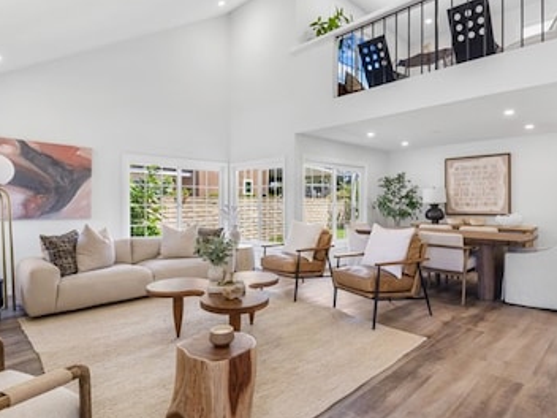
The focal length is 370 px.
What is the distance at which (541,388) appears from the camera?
2.28 m

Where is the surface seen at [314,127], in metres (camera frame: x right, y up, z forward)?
(0.56, 1.23, 5.51)

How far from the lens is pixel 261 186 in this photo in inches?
258

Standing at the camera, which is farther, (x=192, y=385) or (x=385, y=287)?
(x=385, y=287)

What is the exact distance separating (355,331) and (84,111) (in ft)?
15.5

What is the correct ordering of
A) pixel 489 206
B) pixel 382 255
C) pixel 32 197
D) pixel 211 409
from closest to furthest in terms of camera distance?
pixel 211 409 < pixel 382 255 < pixel 32 197 < pixel 489 206

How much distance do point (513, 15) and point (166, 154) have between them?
22.6 ft

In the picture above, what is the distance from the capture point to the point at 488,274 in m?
4.34

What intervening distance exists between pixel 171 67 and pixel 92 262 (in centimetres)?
351

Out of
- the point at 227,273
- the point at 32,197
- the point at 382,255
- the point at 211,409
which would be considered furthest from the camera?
the point at 32,197

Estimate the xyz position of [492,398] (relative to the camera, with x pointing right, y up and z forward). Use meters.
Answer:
(1.31, -1.14, 2.18)

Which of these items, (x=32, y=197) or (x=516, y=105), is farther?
(x=32, y=197)

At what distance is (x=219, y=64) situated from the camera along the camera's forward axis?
6.92 m

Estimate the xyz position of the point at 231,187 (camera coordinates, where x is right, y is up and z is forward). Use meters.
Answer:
(-0.84, 0.41, 6.93)

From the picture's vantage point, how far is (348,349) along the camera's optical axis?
294 cm

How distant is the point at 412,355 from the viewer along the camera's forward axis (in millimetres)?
2807

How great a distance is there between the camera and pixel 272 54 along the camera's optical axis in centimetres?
615

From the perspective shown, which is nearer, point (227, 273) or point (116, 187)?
point (227, 273)

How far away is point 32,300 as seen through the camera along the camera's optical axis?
12.4ft

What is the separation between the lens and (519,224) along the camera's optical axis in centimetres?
527

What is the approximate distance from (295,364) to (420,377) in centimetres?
86

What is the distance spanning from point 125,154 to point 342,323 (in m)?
4.17

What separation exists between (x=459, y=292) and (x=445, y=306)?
0.81 meters
